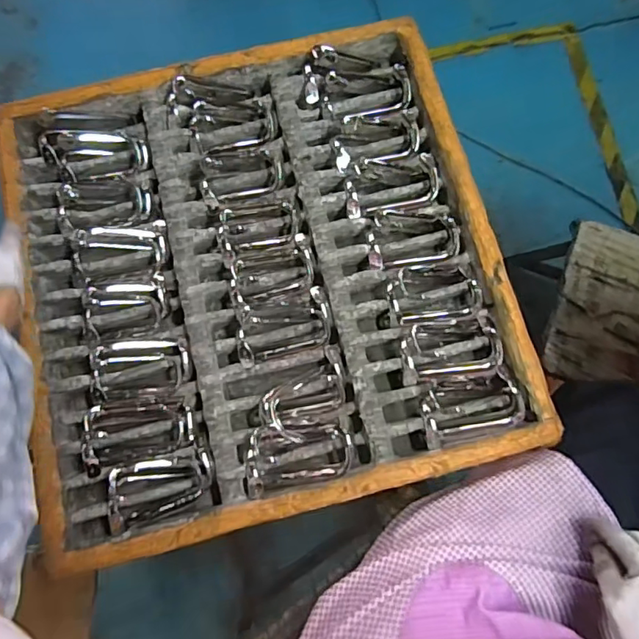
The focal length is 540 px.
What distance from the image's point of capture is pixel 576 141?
1.430 m

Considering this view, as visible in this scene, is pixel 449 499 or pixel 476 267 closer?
pixel 449 499

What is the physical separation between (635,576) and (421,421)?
22.6 cm

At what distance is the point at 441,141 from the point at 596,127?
1015mm

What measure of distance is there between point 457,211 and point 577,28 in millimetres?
1231

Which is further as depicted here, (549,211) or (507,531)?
(549,211)

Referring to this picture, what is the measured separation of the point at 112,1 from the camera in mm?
1496

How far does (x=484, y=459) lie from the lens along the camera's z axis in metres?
0.582

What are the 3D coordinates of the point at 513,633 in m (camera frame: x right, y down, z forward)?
(0.160, 0.256, 0.473)

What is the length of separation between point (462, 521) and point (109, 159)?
0.590 metres

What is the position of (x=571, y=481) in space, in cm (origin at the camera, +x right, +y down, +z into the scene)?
(26.0, 16.4, 57.7)

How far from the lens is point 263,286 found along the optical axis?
654 millimetres

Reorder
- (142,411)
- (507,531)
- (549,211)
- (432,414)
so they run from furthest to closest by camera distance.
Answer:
1. (549,211)
2. (142,411)
3. (432,414)
4. (507,531)

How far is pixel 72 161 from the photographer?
0.657 m

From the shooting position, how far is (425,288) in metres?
0.690

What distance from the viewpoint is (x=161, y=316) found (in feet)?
2.066

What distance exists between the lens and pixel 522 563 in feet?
1.738

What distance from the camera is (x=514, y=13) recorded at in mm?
1509

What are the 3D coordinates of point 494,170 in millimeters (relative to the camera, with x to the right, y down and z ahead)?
(468, -402, 1419)

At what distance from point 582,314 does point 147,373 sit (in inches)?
27.98

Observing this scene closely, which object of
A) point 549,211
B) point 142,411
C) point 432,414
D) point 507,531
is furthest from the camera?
point 549,211

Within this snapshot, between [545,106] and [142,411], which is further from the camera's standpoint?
[545,106]

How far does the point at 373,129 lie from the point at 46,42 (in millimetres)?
1260
